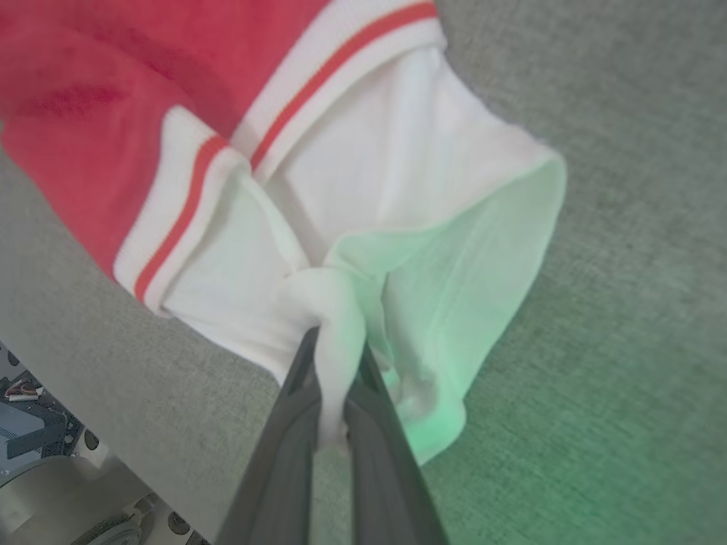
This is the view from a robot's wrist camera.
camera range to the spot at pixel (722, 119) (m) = 0.079
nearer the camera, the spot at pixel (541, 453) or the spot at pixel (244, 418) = spot at pixel (541, 453)
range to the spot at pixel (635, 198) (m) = 0.084
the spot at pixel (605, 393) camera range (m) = 0.089
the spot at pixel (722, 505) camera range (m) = 0.086
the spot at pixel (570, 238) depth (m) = 0.088
